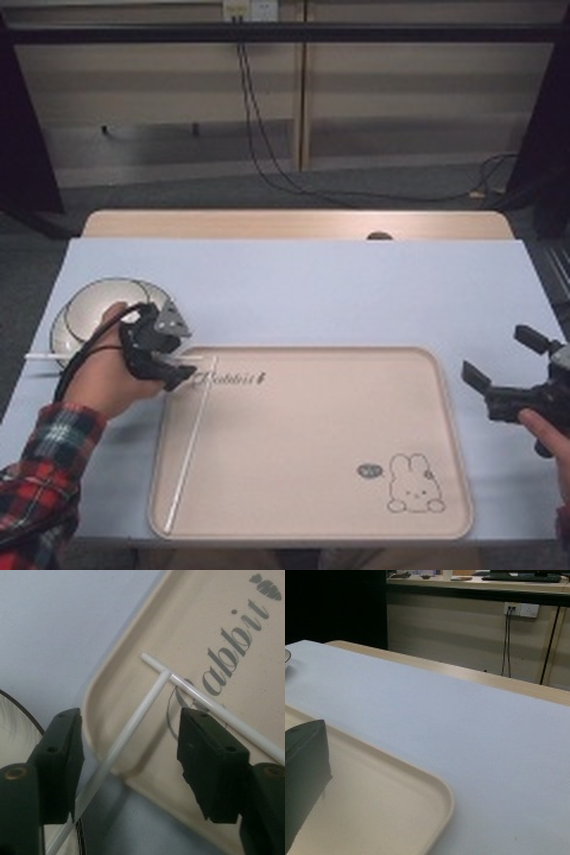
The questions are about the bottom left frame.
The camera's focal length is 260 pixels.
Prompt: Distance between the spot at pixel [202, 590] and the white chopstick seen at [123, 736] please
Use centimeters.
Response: approx. 9 centimeters

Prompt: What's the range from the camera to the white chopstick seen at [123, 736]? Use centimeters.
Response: approx. 13 centimeters

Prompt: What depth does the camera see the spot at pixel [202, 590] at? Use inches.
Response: approx. 6 inches

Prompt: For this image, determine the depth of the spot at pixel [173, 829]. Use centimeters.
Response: approx. 12 centimeters

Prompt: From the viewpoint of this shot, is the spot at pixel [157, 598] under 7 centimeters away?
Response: no

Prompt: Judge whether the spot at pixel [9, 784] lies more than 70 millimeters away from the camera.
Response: no

